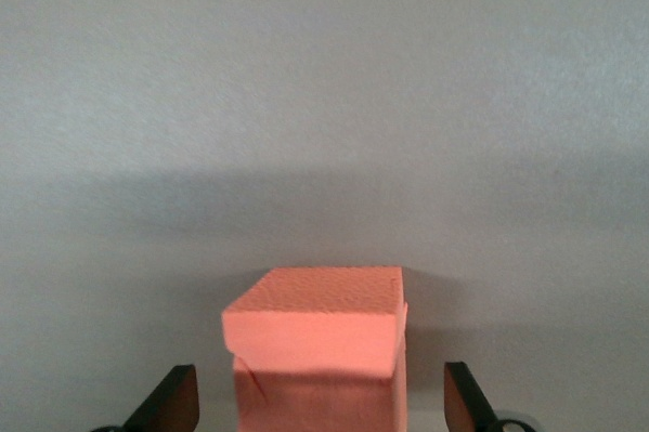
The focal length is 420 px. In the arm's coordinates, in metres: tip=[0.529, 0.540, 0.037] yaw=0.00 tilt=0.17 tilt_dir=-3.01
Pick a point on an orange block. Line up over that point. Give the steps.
Orange block: pixel (316, 384)
Spot straight below the gripper: (321, 370)
Offset right in the picture ≈ 0.006 m
Offset up in the picture ≈ 0.011 m (measured parallel to the ground, though from here the point appears below the landing spot)
Picture right, in the arm's axes = (cos(yaw), sin(yaw)) = (cos(0.00), sin(0.00)) = (1.000, 0.000)
Picture up, in the arm's axes = (-sin(yaw), cos(yaw)) = (0.000, 1.000)
Move = offset right × picture right + offset up × picture up = 0.006 × (1.000, 0.000) + 0.011 × (0.000, 1.000) = (0.006, 0.011) m
Target = tip + move = (0.529, 0.540) + (0.006, 0.011) = (0.535, 0.551) m
Length of the move = √(0.006² + 0.011²) = 0.013 m
Already lined up (within 0.02 m)? 0.013 < 0.02, so yes
